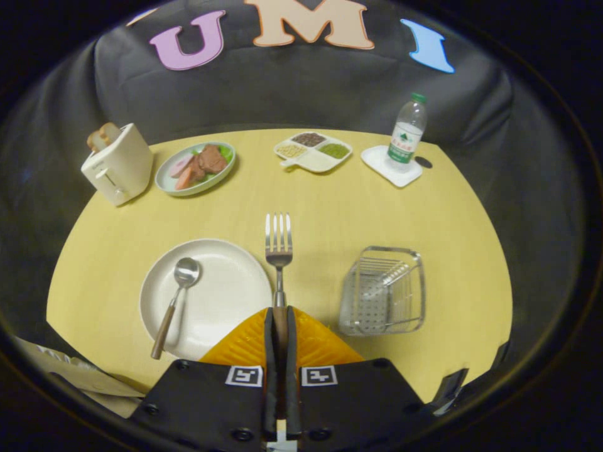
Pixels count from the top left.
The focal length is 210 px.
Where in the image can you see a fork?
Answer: <278, 251>
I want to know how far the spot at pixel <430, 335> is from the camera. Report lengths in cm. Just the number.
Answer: 24
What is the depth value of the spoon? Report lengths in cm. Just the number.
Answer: 26
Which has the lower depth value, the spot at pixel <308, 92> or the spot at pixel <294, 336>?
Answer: spot at pixel <294, 336>
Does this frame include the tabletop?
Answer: yes
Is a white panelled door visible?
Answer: no
